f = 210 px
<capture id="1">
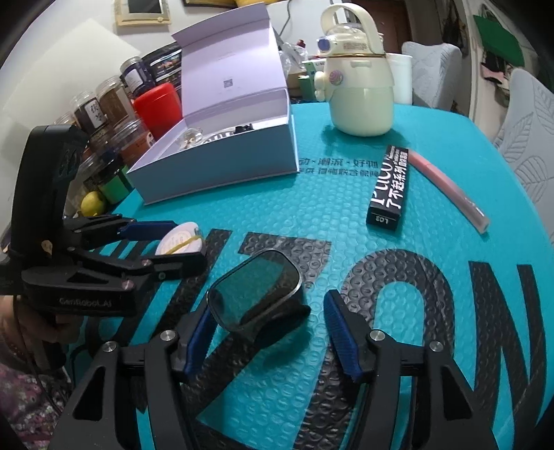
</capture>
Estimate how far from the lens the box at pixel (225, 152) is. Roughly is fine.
21 centimeters.
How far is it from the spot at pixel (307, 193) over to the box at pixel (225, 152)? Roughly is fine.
10 centimeters.
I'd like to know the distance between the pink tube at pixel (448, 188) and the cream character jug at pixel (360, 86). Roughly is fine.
15 centimeters.
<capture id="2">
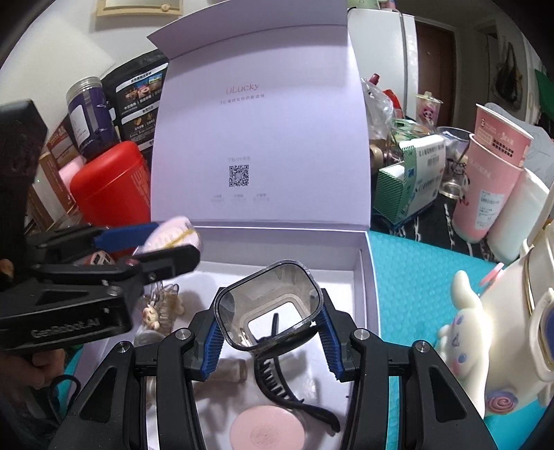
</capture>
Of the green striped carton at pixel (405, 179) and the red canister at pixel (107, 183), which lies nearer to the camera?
The red canister.
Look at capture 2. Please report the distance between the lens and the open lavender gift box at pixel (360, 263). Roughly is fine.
17 centimeters.
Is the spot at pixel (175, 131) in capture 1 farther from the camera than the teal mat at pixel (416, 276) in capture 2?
Yep.
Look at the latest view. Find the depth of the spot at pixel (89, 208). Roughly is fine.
16 centimeters.
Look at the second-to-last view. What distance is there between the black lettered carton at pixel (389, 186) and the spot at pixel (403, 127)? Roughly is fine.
20 centimeters.
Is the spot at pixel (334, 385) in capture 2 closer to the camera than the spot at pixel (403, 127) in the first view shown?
Yep.
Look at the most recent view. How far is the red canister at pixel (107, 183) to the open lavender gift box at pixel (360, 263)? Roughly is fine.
25 centimeters.
